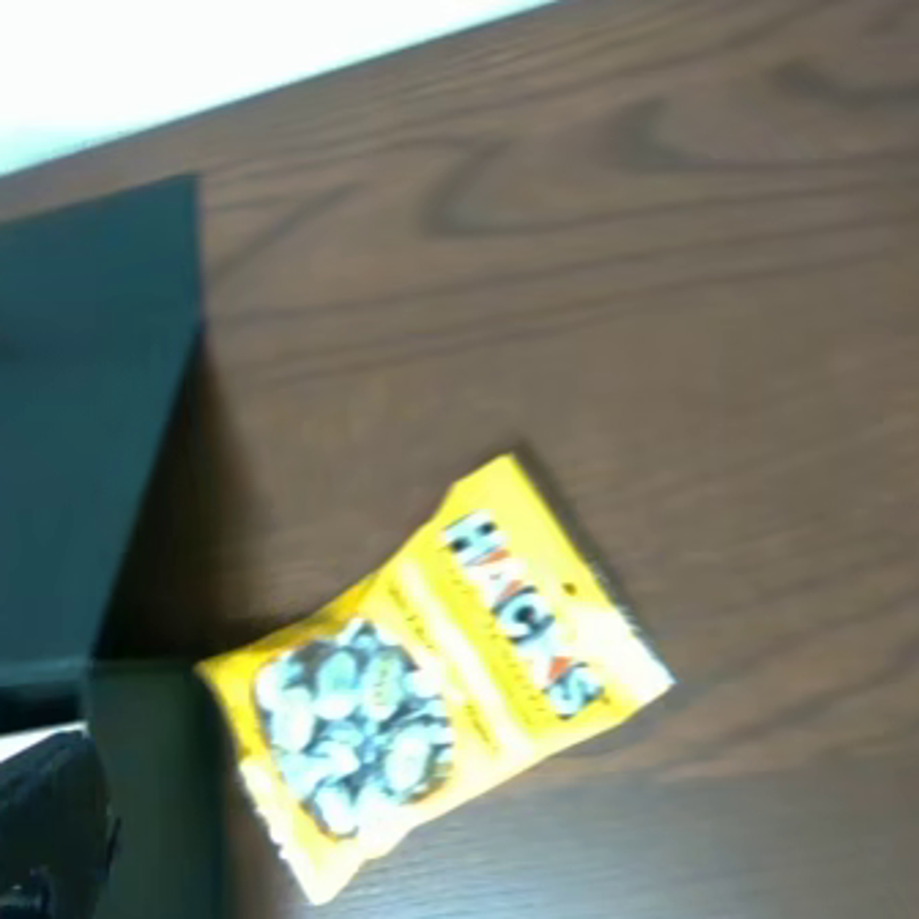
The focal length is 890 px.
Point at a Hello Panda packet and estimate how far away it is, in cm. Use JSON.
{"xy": [474, 663], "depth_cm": 34.5}
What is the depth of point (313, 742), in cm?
35.5
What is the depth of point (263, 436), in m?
0.412
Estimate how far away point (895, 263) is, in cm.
35.7
